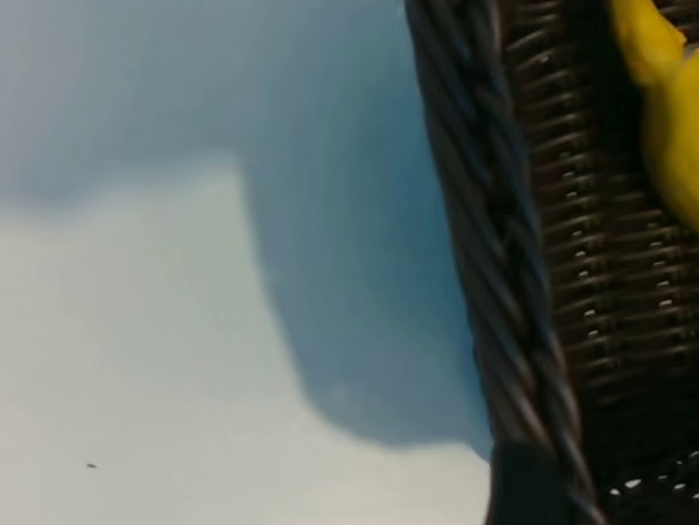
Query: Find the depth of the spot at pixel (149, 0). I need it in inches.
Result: ~5.5 in.
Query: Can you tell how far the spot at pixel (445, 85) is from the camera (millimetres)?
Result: ~109 mm.
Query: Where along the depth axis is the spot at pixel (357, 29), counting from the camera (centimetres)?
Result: ~14.9 cm.
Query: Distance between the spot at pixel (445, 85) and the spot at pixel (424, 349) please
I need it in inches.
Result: ~2.6 in.
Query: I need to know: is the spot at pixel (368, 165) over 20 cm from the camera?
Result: No.
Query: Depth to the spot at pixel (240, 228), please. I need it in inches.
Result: ~5.8 in.
